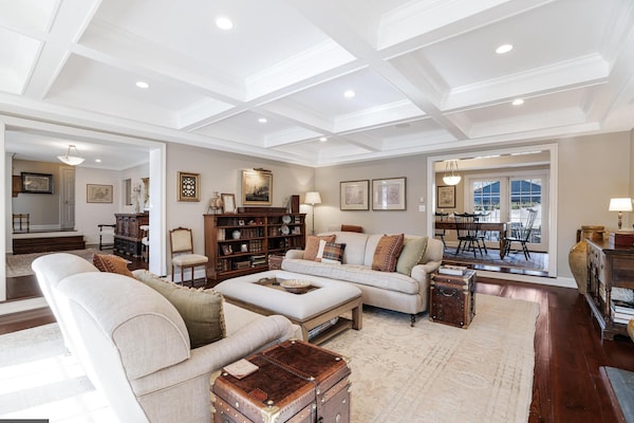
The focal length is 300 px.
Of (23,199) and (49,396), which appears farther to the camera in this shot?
(23,199)

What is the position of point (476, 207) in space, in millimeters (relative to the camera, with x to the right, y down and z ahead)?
(4813, -107, 9081)

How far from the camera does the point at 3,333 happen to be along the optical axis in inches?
113

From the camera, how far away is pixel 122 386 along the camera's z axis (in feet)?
3.72

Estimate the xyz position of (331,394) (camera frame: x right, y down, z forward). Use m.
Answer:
(0.06, 0.79, 1.27)

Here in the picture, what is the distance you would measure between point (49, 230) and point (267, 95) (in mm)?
9463

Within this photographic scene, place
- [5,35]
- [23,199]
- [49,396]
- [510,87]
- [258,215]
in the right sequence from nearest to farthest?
[49,396], [5,35], [510,87], [258,215], [23,199]

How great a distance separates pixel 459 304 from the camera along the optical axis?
3.02 metres

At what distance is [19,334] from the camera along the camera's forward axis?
2.84 m

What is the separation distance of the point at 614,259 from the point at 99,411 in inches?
165

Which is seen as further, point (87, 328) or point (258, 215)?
point (258, 215)

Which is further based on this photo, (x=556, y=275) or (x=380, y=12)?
(x=556, y=275)

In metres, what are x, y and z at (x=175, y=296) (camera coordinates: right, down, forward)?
(-0.71, 0.43, 1.48)

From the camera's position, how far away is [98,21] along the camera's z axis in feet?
7.60

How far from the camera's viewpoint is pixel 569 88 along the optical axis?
3.10 m

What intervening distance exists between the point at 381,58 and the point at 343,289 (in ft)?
6.77

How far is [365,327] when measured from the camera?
9.98 feet

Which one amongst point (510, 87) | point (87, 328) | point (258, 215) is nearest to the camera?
point (87, 328)

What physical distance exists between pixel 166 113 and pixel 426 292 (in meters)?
4.35

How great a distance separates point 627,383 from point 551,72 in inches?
112

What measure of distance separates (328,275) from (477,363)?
72.8 inches

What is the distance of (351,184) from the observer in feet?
23.1

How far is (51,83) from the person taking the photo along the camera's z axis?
2.99 metres
